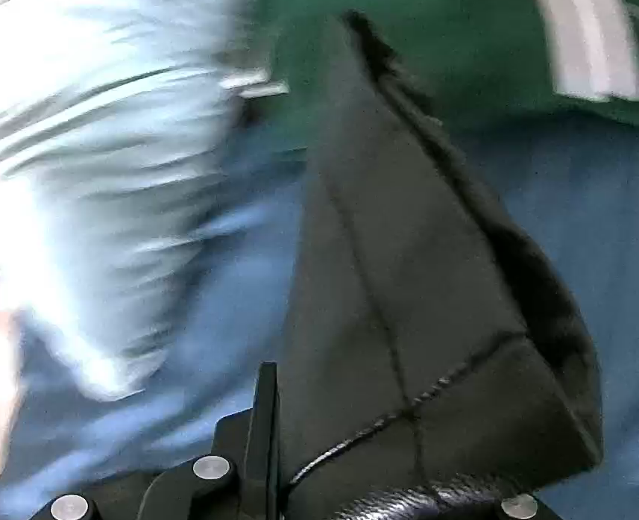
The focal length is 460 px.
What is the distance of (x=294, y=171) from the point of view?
26.3 centimetres

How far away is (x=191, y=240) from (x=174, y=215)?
18 mm

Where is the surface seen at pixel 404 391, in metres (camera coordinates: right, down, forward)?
(0.012, 0.019, 0.062)

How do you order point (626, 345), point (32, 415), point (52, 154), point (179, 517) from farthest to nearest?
1. point (32, 415)
2. point (52, 154)
3. point (626, 345)
4. point (179, 517)

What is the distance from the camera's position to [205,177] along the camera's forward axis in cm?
23.5

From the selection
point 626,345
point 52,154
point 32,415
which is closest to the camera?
point 626,345

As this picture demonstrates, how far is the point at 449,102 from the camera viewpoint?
0.210 m

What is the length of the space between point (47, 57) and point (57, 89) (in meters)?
0.032

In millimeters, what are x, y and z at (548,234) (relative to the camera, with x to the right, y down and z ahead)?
(107, -11, 194)

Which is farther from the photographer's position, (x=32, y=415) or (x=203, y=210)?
(x=32, y=415)

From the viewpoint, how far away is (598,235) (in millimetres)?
180

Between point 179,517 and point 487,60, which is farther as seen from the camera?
point 487,60

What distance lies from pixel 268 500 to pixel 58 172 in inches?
8.72

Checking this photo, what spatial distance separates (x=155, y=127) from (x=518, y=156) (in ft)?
0.621

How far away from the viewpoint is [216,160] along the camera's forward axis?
0.781 feet

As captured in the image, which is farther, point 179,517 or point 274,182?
point 274,182

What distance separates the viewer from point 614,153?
18.3 cm

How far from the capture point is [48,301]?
21.9 cm

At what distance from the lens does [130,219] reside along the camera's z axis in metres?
0.220

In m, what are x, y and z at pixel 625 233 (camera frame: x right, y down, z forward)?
(0.139, -0.011, 0.172)

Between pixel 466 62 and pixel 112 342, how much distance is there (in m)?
0.230

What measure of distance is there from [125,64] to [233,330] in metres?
0.163

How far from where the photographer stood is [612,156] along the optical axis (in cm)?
18.3
